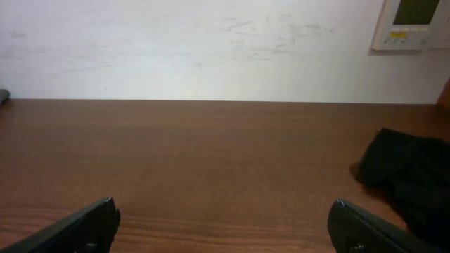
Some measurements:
How far ahead, along the approach direction, is the wrinkled fabric seen at (405, 162) from the gripper fingers? Give it in centimetres. Roughly is fine.
Answer:
21 centimetres
how far sideways is the wrinkled fabric seen at (405, 162) from the tool tip
Give it in centimetres. Roughly is fine.
Answer:
right by 26 centimetres
